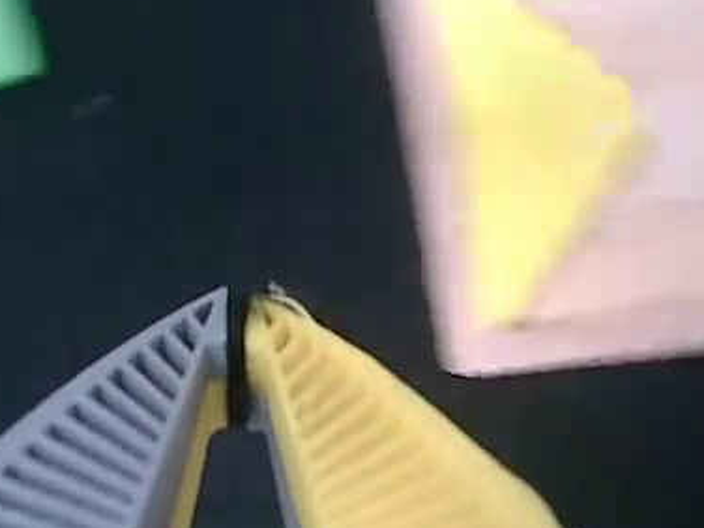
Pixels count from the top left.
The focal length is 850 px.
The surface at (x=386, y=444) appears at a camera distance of 9.7 cm.
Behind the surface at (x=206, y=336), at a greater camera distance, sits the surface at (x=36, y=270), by 9.5 cm.
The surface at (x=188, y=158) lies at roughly 21.0 cm from the camera.
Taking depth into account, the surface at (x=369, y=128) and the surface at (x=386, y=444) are 12.8 cm apart.
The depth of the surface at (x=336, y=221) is 21.7 cm.
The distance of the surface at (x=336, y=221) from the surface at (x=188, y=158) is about 4.1 cm.
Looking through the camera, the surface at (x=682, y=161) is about 21.3 cm away.
